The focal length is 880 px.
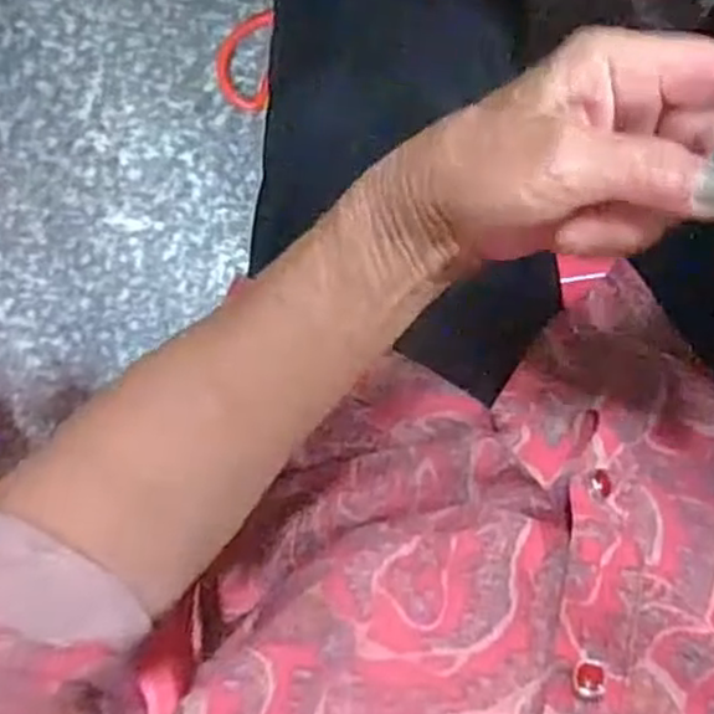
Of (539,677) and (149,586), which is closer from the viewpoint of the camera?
(539,677)

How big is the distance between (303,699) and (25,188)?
27.99 inches

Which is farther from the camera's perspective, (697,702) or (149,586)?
(149,586)

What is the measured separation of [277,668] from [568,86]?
0.197m

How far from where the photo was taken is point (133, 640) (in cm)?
34.4

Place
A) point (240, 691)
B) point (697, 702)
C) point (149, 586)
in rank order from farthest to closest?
point (149, 586) → point (697, 702) → point (240, 691)

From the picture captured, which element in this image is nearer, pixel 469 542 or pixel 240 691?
pixel 240 691

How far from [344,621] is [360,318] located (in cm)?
10.3

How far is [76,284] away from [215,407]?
0.612 metres

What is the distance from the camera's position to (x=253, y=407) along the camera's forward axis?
33.9 cm

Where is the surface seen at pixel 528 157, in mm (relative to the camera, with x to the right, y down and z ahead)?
(56, -65, 273)

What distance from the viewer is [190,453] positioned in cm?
33.7

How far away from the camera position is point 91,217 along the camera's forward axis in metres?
0.881

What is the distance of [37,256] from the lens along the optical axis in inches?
35.22

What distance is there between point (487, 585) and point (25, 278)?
0.692m

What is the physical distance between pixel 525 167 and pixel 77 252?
694 mm

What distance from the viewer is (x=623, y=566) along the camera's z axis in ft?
1.019

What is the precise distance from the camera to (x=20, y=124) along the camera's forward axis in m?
0.864

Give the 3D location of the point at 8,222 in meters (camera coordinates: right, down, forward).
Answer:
(-0.317, -0.134, 0.885)

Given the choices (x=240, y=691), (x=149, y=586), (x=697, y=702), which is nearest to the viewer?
(x=240, y=691)

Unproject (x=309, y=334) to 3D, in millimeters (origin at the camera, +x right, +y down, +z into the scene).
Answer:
(-15, -10, 332)

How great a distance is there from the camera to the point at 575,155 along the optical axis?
26.5 centimetres

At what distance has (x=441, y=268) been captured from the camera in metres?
0.328
